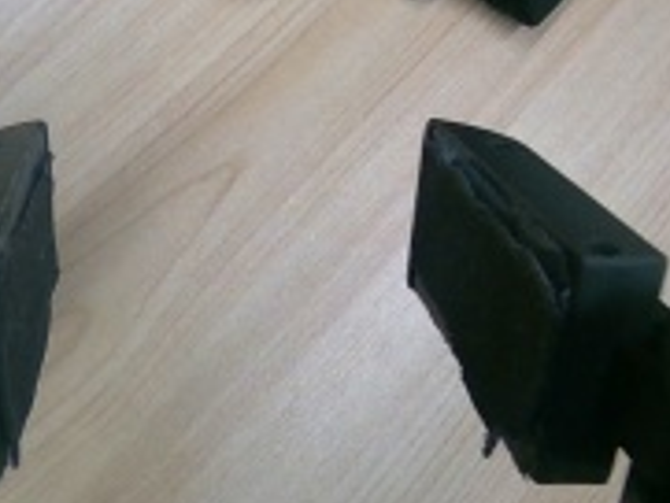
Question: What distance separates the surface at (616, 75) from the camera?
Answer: 23 cm.

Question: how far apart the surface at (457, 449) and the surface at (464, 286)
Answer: 11 cm.

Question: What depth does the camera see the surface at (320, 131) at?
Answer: 20 cm.

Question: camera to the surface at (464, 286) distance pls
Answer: 10 cm.

